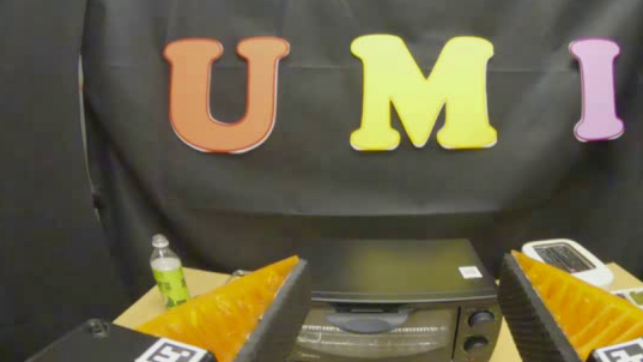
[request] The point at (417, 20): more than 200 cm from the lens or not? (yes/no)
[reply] no
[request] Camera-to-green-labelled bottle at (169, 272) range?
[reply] about 68.3 cm
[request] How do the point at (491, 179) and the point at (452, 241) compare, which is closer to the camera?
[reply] the point at (452, 241)
